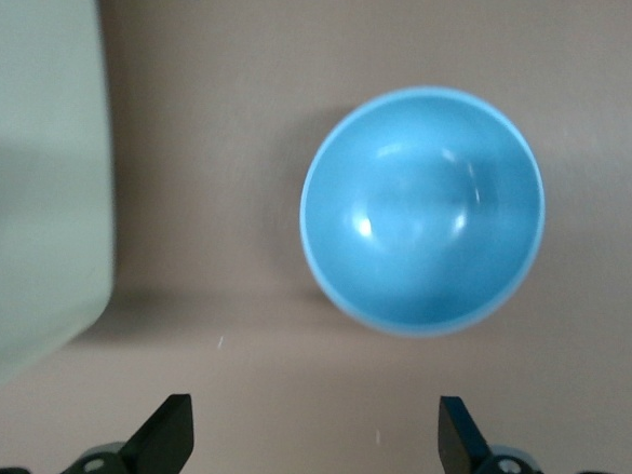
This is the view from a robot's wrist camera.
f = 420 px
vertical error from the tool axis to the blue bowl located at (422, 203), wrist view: up 9.0 centimeters
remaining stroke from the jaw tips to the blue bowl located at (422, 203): 10.5 centimeters
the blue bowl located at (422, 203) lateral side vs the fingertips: right
